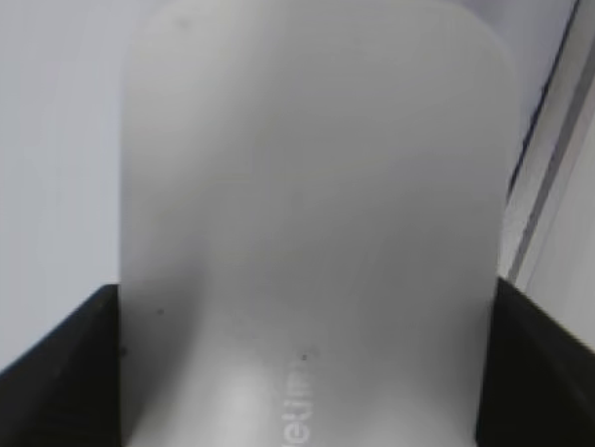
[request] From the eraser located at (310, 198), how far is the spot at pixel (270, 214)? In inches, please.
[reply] 0.3 inches.
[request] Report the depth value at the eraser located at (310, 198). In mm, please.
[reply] 102 millimeters.
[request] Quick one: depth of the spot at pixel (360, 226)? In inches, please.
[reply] 4.1 inches.
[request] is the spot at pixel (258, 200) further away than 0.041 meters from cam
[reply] Yes.
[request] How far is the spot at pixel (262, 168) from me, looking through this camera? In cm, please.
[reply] 10.1 centimeters.
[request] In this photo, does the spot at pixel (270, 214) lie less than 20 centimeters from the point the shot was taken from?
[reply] Yes.
